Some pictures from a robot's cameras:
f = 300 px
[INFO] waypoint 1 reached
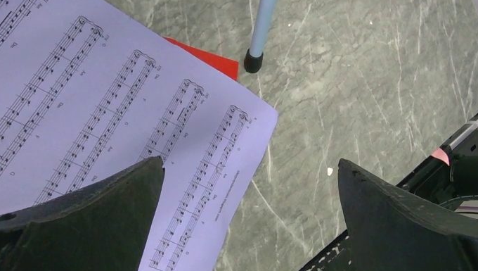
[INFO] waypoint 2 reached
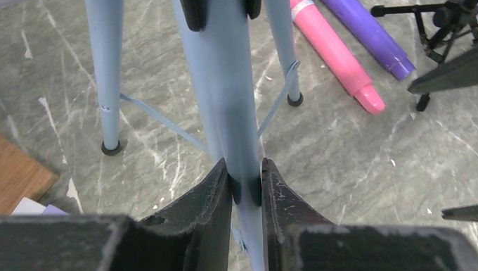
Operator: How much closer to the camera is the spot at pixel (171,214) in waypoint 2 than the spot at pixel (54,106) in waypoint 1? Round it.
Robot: 7 inches.
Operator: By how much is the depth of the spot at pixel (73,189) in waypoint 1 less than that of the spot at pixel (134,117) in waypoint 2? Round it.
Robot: 4 inches.
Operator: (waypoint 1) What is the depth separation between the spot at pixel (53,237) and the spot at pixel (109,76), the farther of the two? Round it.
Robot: 8 inches.
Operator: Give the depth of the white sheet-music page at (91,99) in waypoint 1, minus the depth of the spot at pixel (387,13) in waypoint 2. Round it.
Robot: -6 inches.
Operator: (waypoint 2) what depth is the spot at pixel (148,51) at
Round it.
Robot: 16 inches.
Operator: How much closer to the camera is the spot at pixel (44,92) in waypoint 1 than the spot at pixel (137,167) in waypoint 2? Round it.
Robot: 4 inches.
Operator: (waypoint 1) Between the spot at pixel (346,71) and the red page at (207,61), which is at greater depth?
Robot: The spot at pixel (346,71).
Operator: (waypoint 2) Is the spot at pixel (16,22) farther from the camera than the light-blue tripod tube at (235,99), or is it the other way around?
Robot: The spot at pixel (16,22).
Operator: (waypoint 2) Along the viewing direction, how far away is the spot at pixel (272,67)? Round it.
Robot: 16 inches.
